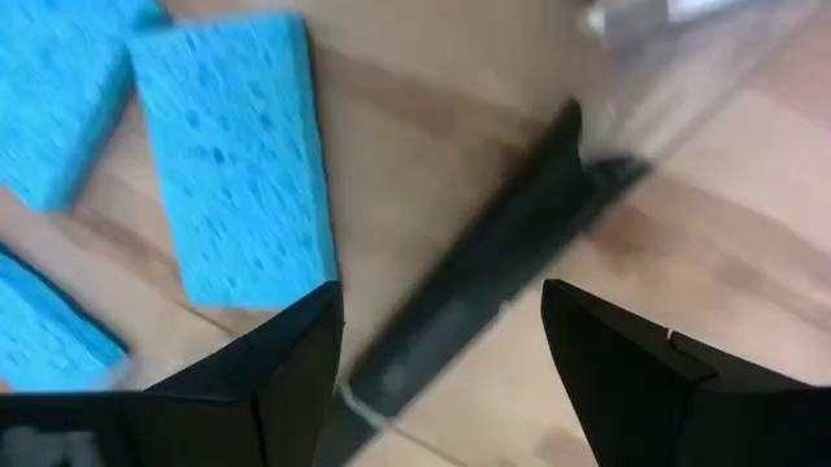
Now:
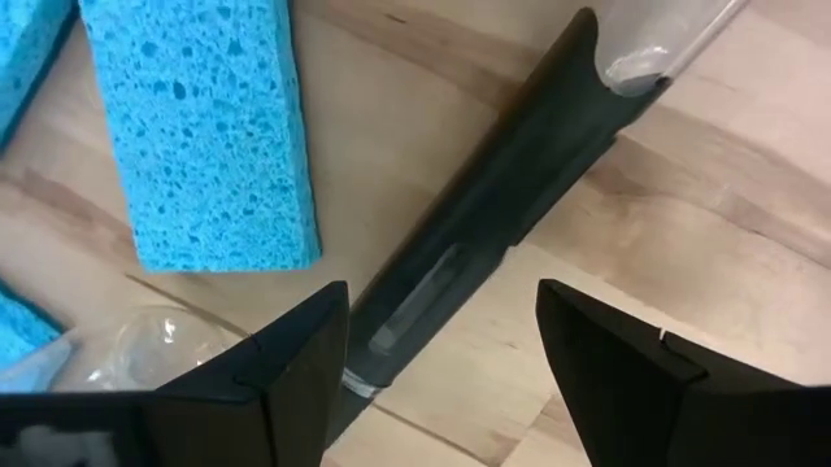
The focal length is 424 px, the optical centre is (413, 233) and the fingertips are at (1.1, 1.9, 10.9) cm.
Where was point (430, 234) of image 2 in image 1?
[441, 278]
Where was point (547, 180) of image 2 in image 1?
[544, 240]
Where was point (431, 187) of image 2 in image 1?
[443, 242]
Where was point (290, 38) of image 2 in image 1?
[314, 112]
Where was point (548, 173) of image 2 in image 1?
[544, 234]
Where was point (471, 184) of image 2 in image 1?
[478, 243]
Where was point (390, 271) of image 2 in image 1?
[405, 313]
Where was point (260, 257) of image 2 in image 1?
[288, 299]
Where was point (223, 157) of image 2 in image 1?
[256, 212]
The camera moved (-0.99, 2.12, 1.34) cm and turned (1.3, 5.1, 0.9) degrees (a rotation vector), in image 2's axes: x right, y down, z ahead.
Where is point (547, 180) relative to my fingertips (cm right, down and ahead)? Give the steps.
In image 1: (544, 240)
Lens distortion: small
Corrected for the turn = (544, 240) rotated by (-1.3, -5.1, -0.9) degrees = (504, 248)
Disparity in y = 248 − 180 = 68 px
Pixels from centre = 248 − 233 = 15 px
Depth = (focal length × move down − pixels from centre × move ahead) ÷ disparity = (424 × 2.12 − 15 × 1.34) ÷ 68 = (898.88 − 20.1) ÷ 68 = 878.78 ÷ 68 = 12.9 cm
Right of the camera = (x − centre x) × depth ÷ focal length = (547 − 413) × 12.9 ÷ 424 = 4.1 cm
Down from the camera = (y − centre y) × depth ÷ focal length = (180 − 233) × 12.9 ÷ 424 = -1.6 cm
From the fingertips = (right, down, depth) − fingertips = (4.1, -1.6, 12.9) − (1.1, 1.9, 10.9) = (3.0, -3.5, 2.0) cm
Would closing now pinch that exact spot? no
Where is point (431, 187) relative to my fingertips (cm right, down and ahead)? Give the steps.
In image 1: (443, 242)
Lens distortion: small
Corrected for the turn = (443, 242) rotated by (-1.3, -5.1, -0.9) degrees = (405, 251)
Disparity in y = 251 − 187 = 64 px
Pixels from centre = 251 − 233 = 18 px
Depth = (focal length × move down − pixels from centre × move ahead) ÷ disparity = (424 × 2.12 − 18 × 1.34) ÷ 64 = (898.88 − 24.12) ÷ 64 = 874.76 ÷ 64 = 13.7 cm
Right of the camera = (x − centre x) × depth ÷ focal length = (431 − 413) × 13.7 ÷ 424 = 0.6 cm
Down from the camera = (y − centre y) × depth ÷ focal length = (187 − 233) × 13.7 ÷ 424 = -1.5 cm
From the fingertips = (right, down, depth) − fingertips = (0.6, -1.5, 13.7) − (1.1, 1.9, 10.9) = (-0.5, -3.4, 2.8) cm
Would closing now pinch that exact spot? no
